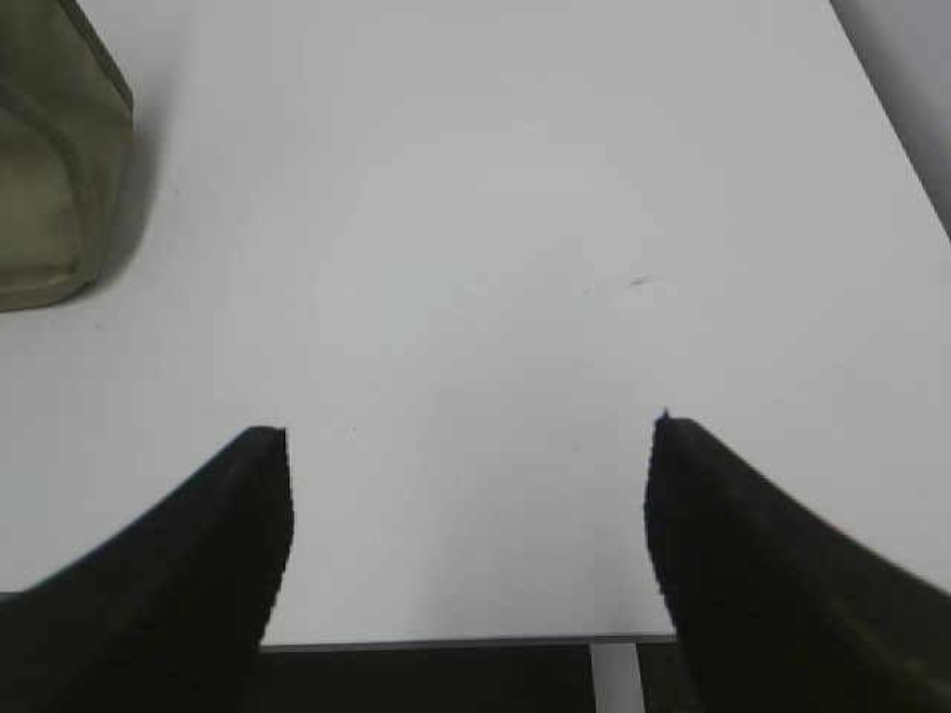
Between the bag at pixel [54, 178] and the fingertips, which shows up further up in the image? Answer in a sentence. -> The bag at pixel [54, 178] is further up in the image.
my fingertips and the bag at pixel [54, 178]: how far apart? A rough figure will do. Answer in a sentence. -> The gap between the jaw tips and the bag at pixel [54, 178] is about 14 inches.
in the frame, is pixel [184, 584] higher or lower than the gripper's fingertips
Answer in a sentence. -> Pixel [184, 584] is lower in the frame.
